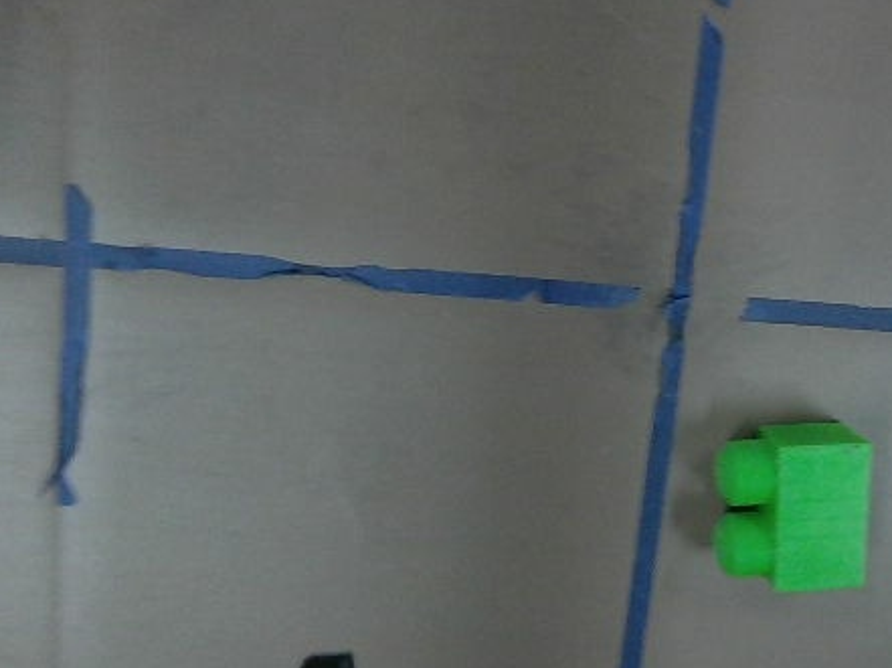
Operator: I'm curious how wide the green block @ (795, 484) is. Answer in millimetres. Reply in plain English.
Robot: From the image, the width of the green block @ (795, 484) is estimated at 57 millimetres.
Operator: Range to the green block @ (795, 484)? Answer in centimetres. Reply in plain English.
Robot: The distance from the camera to the green block @ (795, 484) is 37.6 centimetres.
